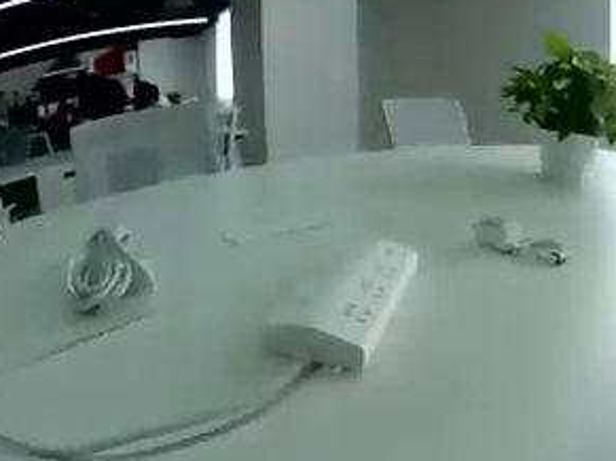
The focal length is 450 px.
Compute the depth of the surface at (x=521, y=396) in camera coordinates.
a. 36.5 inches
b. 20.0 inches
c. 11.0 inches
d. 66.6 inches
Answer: c
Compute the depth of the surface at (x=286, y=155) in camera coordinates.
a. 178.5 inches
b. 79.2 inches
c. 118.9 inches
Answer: c
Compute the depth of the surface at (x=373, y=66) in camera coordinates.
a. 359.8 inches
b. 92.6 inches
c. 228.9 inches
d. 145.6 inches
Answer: d
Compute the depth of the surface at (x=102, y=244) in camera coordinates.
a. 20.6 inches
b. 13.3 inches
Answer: a
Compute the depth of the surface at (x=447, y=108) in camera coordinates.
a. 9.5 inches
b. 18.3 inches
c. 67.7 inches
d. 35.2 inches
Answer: c
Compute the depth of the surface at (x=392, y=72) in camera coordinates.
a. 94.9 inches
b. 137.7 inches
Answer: b
